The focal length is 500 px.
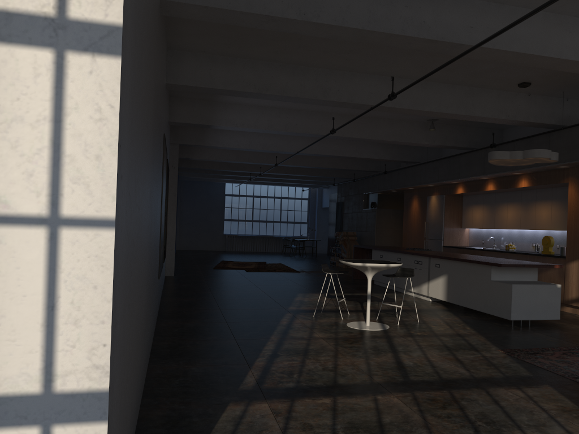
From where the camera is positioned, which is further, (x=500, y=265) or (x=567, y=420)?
(x=500, y=265)

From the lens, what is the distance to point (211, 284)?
1164 cm

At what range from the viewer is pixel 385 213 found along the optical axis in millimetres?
17222

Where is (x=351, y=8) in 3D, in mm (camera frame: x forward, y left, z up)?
(5092, -411, 2230)

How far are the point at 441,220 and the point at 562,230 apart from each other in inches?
143

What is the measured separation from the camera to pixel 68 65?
69.9 inches

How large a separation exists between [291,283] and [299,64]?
5975 mm

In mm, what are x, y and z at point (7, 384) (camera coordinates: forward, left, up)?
(1737, 1051, -544)

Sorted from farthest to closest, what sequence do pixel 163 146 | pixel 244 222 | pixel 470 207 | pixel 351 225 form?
pixel 244 222 > pixel 351 225 > pixel 470 207 > pixel 163 146

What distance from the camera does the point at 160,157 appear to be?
6393mm

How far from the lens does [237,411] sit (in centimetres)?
381

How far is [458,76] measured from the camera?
26.7 ft

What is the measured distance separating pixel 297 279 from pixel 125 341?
11.1 m

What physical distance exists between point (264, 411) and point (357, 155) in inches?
441

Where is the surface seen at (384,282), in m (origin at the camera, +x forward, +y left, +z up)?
(12.29, -1.80, -1.35)

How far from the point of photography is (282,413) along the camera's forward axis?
380cm

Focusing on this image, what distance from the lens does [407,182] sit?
14.9 metres

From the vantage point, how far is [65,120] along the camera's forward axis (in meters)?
1.78

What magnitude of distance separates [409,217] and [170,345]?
11.2 m

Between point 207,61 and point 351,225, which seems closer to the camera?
point 207,61

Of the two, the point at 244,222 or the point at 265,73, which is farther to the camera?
the point at 244,222

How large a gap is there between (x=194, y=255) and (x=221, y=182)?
16.0ft

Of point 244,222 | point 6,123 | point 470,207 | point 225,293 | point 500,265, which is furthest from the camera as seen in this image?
point 244,222
